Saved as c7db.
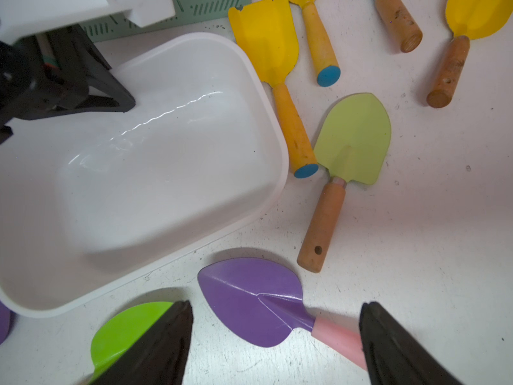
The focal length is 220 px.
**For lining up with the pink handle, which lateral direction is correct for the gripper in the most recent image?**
Right.

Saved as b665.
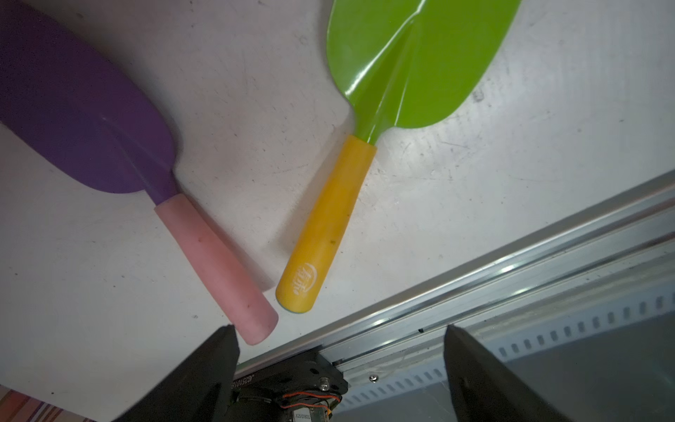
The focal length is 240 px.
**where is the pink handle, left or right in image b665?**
Left.

